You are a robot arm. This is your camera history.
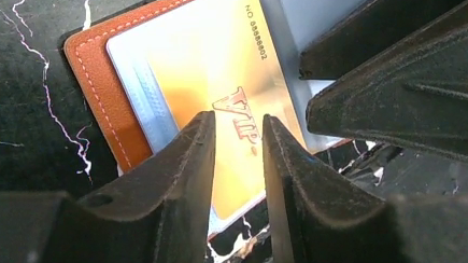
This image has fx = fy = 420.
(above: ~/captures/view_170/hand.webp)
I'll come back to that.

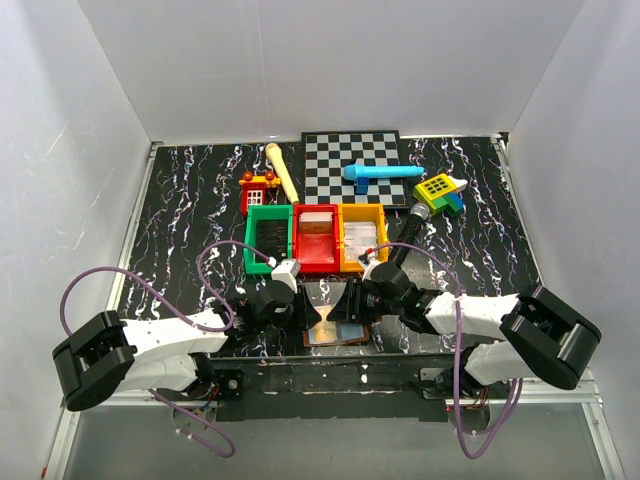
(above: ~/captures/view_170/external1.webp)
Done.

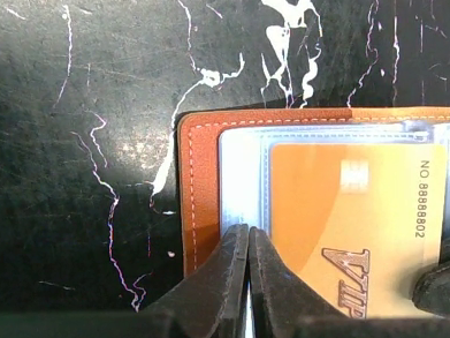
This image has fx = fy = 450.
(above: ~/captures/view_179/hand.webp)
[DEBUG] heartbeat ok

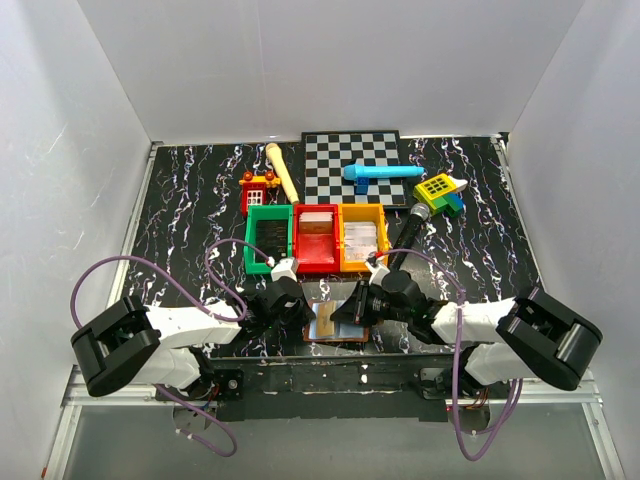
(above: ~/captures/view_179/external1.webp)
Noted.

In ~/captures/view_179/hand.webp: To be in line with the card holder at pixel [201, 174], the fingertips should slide 1.4 cm left.
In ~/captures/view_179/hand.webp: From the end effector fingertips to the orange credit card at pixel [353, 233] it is 3.5 cm.
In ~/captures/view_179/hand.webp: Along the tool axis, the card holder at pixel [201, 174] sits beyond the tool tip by 1.0 cm.
